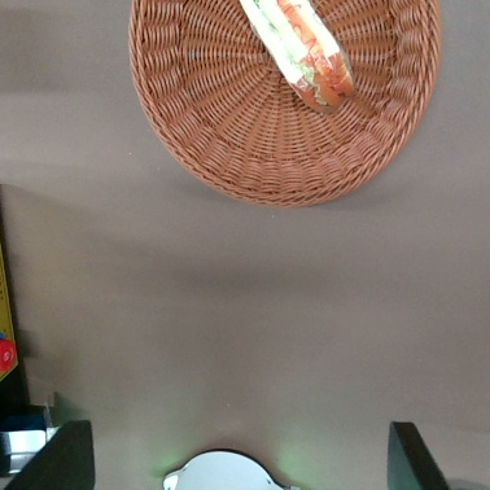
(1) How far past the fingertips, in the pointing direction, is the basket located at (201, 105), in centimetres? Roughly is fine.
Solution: 41 centimetres
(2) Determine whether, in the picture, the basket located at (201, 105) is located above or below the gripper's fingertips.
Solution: above
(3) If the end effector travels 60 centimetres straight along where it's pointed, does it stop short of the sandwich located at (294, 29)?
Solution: no
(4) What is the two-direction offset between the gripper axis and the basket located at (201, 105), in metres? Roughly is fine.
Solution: left 0.07 metres and up 0.16 metres
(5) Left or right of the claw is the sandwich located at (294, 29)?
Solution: right
